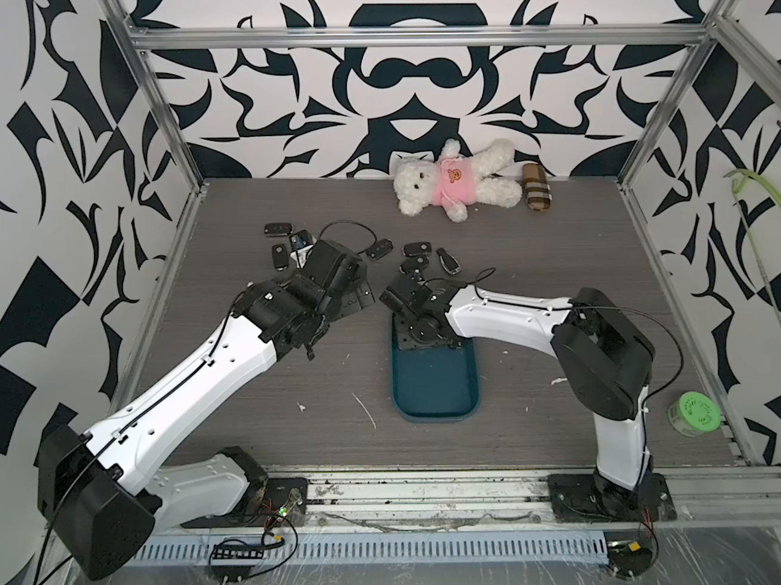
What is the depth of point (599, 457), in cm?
64.5
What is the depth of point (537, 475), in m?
0.79
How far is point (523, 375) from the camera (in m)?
0.90
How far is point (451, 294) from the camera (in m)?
0.67
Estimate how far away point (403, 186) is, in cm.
111.4
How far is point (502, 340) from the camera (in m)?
0.61
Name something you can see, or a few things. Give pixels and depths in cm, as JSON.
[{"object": "black chrome smart key", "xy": [448, 261], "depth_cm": 105.1}, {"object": "black key fob tilted", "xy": [378, 249], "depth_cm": 106.3}, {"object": "black key fob edge", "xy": [410, 250], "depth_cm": 106.5}, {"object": "green tape roll", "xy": [693, 414], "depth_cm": 80.5}, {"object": "brown plaid cylinder toy", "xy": [538, 192], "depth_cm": 116.0}, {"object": "white teddy bear pink shirt", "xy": [456, 181], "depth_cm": 111.2}]
